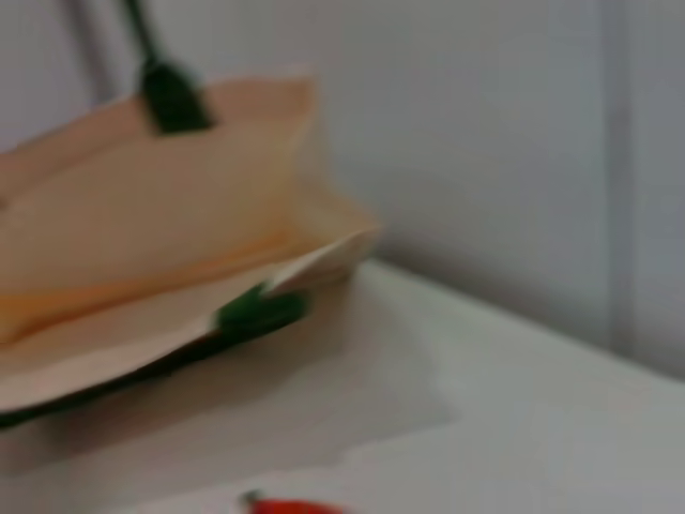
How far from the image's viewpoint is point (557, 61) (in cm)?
37.0

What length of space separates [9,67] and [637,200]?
80.4 centimetres

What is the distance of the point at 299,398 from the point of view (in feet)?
1.196

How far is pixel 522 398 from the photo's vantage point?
13.40 inches

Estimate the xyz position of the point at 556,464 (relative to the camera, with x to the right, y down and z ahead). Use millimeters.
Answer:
(94, 94, 299)

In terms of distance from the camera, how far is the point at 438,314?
0.419m

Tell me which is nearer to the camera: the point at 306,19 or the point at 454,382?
the point at 454,382

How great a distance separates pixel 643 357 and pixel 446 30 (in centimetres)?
24.2

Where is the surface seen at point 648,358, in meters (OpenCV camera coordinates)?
(0.183, 0.061, 0.401)

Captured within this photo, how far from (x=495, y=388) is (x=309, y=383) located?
0.104 meters

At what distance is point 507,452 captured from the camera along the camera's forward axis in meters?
0.309

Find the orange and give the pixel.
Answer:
[294, 505]

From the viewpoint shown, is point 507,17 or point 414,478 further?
point 507,17

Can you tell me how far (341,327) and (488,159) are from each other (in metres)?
0.151

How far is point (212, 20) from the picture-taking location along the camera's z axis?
2.149 ft

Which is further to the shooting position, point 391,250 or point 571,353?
point 391,250

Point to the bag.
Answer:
(139, 225)

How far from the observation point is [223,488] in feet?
1.041

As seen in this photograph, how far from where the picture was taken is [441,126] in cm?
46.3
